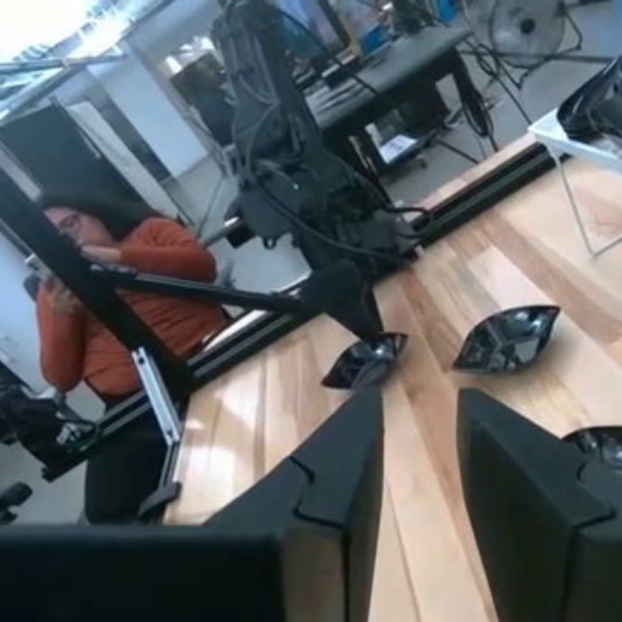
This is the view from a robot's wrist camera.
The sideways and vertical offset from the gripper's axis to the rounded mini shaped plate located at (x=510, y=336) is 0.118 m right and 0.141 m down.
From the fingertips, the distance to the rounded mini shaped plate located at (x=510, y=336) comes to 0.415 m.
